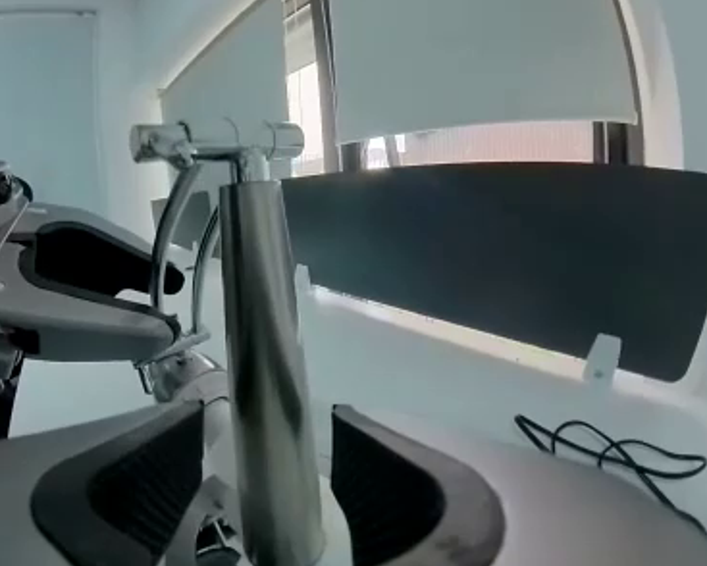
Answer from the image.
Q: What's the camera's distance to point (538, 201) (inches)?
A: 13.8
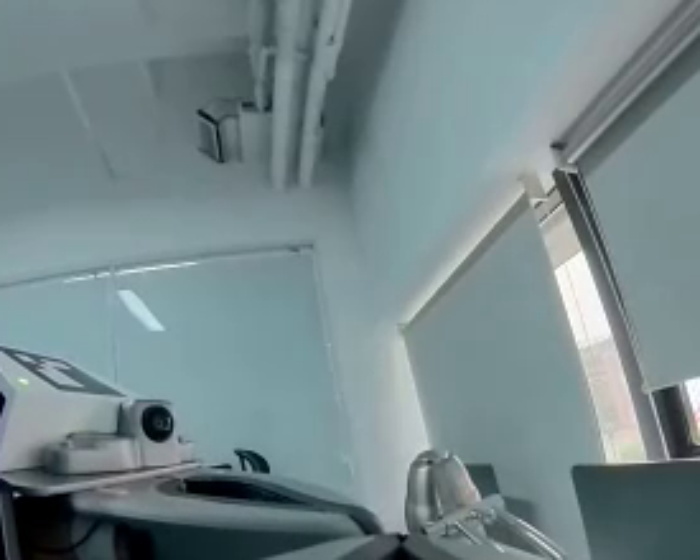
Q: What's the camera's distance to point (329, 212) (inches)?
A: 95.8
